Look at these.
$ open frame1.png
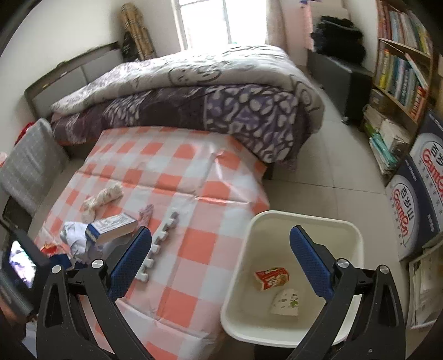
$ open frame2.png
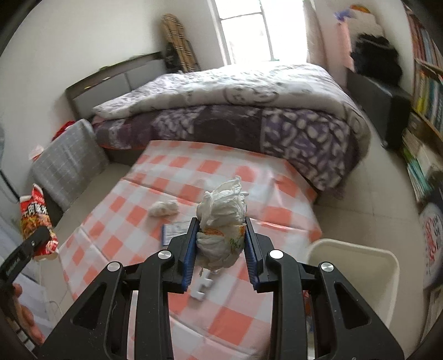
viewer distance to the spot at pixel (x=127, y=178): 57.4 centimeters
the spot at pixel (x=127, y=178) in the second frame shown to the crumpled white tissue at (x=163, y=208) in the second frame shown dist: 29.1 centimeters
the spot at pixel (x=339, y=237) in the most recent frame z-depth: 49.7 centimeters
